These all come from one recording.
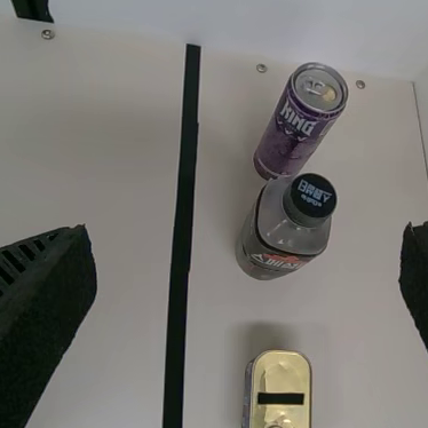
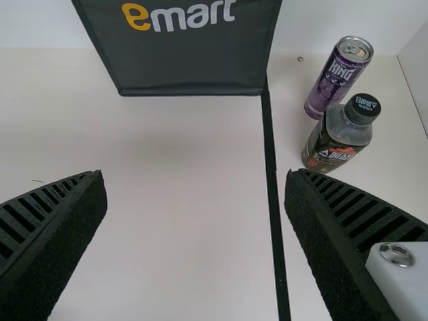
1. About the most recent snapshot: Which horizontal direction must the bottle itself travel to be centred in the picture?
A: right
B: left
B
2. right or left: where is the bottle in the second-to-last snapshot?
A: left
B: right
B
